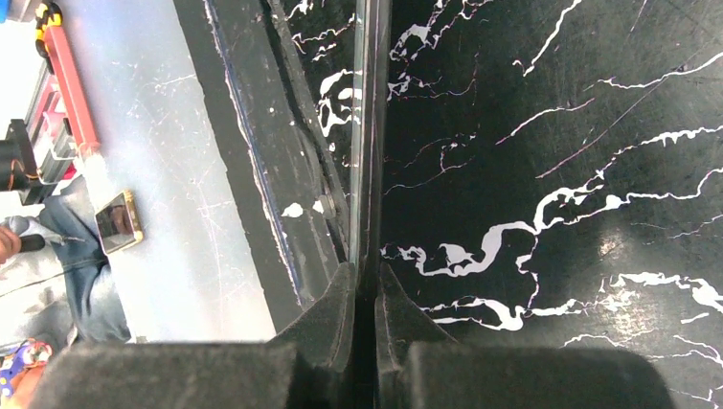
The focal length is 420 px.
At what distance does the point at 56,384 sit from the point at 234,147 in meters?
0.40

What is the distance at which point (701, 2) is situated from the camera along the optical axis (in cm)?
16.9

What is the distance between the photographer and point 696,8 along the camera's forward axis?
0.17 m

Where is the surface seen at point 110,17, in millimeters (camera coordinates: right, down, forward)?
(-332, -247, 560)

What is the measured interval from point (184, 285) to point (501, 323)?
1.444 feet

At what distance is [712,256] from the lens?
0.18 m

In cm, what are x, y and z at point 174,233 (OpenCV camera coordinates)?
(-24.2, 3.8, 54.1)

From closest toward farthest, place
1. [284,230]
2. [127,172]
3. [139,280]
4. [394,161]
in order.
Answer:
[394,161]
[284,230]
[127,172]
[139,280]

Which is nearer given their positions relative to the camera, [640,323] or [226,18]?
[640,323]

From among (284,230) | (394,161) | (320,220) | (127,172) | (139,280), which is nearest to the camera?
(394,161)

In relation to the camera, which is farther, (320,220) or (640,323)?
(320,220)

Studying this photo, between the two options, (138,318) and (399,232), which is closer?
(399,232)

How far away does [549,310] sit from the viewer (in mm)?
231

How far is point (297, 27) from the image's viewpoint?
329 mm

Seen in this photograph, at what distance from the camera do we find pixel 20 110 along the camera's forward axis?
870mm

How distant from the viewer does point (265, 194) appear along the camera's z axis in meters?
0.39

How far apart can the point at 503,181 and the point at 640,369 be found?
21.5 cm

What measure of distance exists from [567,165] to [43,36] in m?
0.83

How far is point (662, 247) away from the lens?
190 mm

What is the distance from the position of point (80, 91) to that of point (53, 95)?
12.1 centimetres

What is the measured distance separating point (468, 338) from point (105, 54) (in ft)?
2.03

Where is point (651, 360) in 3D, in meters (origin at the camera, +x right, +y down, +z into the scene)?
(0.145, 0.078, 0.199)

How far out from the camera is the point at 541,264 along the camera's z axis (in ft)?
0.75
